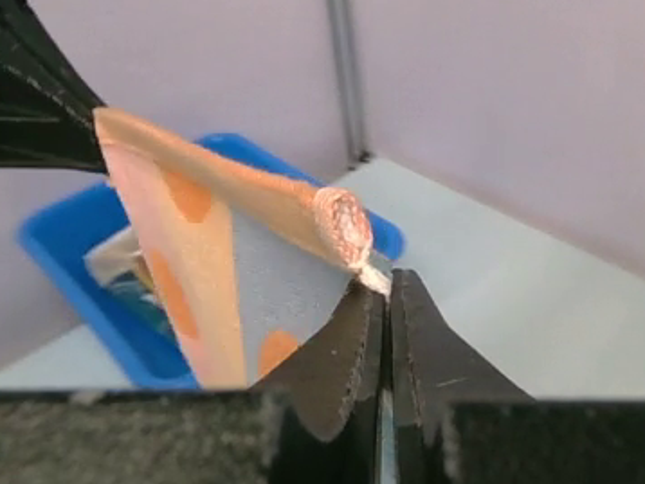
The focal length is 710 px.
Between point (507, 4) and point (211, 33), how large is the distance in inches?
15.63

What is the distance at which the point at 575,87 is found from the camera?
0.778m

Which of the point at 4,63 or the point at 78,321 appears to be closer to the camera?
the point at 4,63

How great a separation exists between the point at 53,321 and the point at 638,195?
2.516 feet

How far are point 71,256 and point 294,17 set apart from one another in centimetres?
45.3

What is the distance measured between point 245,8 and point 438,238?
412mm

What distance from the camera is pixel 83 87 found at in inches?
12.32

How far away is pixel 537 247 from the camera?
0.891 meters

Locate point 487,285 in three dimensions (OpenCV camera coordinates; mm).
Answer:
(200, 51, 850)

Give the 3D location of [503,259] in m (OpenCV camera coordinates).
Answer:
(0.229, 0.021, 0.882)

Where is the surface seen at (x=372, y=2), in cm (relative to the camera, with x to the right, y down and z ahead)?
(7.0, -34.3, 98.6)

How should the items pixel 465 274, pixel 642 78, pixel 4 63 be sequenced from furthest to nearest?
pixel 465 274 > pixel 642 78 > pixel 4 63

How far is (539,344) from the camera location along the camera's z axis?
2.505 feet

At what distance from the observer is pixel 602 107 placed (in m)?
0.761

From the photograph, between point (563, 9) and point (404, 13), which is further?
point (404, 13)

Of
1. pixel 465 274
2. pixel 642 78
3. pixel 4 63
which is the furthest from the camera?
pixel 465 274

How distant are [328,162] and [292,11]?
27.0 centimetres

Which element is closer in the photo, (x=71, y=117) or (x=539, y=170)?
(x=71, y=117)

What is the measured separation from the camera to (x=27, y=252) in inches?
36.38

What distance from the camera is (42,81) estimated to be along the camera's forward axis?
0.299 metres

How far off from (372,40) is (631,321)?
541 millimetres

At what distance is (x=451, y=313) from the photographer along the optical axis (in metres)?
0.824

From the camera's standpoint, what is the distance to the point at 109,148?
0.288 m
